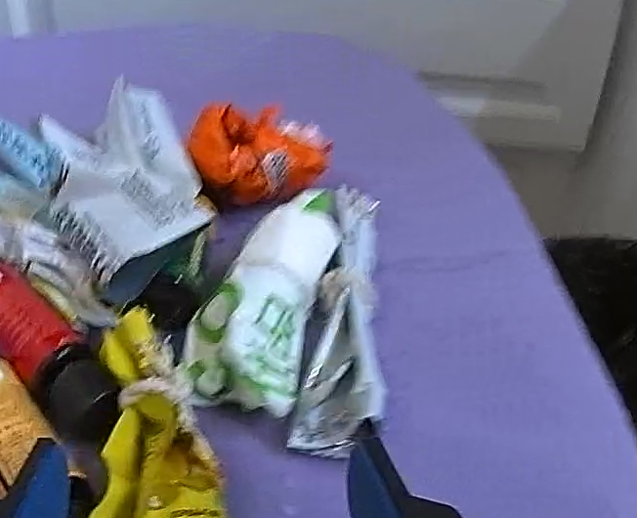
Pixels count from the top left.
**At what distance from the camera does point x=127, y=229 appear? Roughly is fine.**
Around 181 mm.

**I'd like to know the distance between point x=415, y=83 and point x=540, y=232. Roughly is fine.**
Around 621 mm.

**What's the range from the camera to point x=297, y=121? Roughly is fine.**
Around 316 mm.

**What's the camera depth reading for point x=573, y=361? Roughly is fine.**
Around 193 mm.

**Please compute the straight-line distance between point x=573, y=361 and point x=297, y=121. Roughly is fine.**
Around 190 mm.

